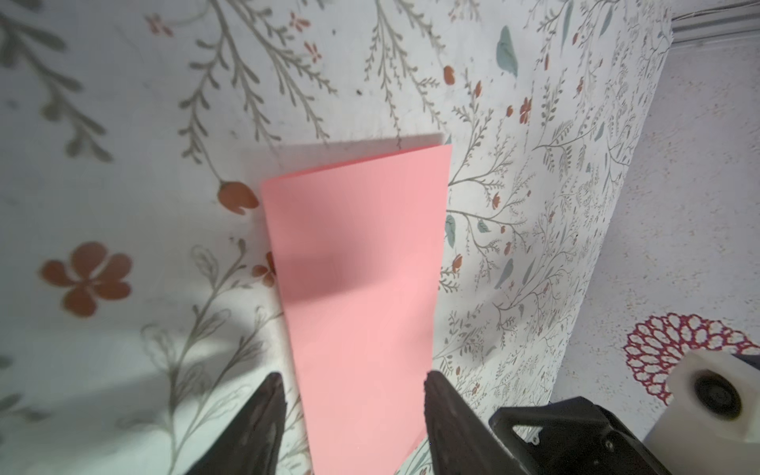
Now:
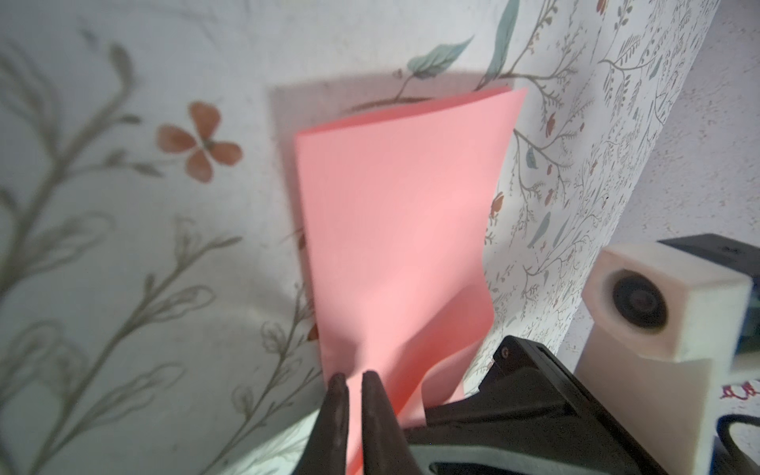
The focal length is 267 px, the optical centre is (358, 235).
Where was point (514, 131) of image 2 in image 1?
[462, 212]
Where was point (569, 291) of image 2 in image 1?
[554, 319]
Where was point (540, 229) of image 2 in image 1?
[505, 273]
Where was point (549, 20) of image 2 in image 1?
[478, 144]
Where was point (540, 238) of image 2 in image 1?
[506, 279]
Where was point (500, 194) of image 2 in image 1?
[458, 255]
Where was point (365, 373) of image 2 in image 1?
moved
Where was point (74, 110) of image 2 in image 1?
[217, 269]
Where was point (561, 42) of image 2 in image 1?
[493, 151]
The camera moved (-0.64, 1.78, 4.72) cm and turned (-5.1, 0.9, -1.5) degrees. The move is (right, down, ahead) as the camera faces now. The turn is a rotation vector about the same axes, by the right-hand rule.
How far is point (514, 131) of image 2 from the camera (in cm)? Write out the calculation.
In image 1: (462, 212)
Lens distortion: small
Corrected for the turn = (462, 212) rotated by (5.1, -0.9, 1.5) degrees = (459, 191)
Shift in y = 191 - 131 = 60 px
Pixels from centre = 191 - 235 = -44 px
Depth = (focal length · move down - pixels from centre · move ahead) / shift = (267 · 1.78 - (-44) · 4.72) / 60 = (475.26 - (-207.68)) / 60 = 682.94 / 60 = 11.4 cm
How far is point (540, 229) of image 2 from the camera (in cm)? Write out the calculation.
In image 1: (505, 273)
Lens distortion: small
Corrected for the turn = (505, 273) rotated by (5.1, -0.9, 1.5) degrees = (498, 252)
Shift in x = 498 - 540 = -42 px
Pixels from centre = 498 - 358 = 140 px
Depth = (focal length · move right - pixels from centre · move ahead) / shift = (267 · (-0.64) - 140 · 4.72) / (-42) = (-170.88 - 660.8) / (-42) = -831.68 / (-42) = 19.8 cm
